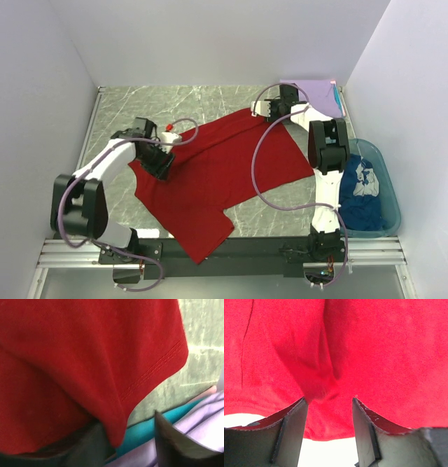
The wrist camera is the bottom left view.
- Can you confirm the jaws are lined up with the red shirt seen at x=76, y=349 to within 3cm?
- No
